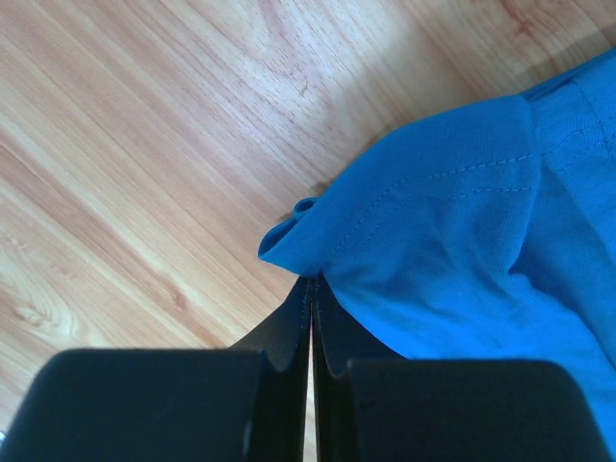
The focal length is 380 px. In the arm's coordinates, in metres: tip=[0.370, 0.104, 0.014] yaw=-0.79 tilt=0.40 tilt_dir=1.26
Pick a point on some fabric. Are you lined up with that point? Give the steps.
Fabric: pixel (463, 240)
Where the gripper would land: (313, 280)
Offset right in the picture ≈ 0.052 m
Offset up in the picture ≈ 0.029 m
Picture right, in the arm's axes = (cos(yaw), sin(yaw)) = (cos(-0.79), sin(-0.79)) = (0.704, -0.710)
Picture up, in the arm's axes = (-sin(yaw), cos(yaw)) = (0.710, 0.704)
Move = offset right × picture right + offset up × picture up = 0.052 × (0.704, -0.710) + 0.029 × (0.710, 0.704) = (0.057, -0.017) m
Target = tip + move = (0.370, 0.104) + (0.057, -0.017) = (0.427, 0.087) m
Distance to move = √(0.057² + (-0.017)²) = 0.059 m
Lined up (within 0.02 m)? 0.059 ≥ 0.02, so no
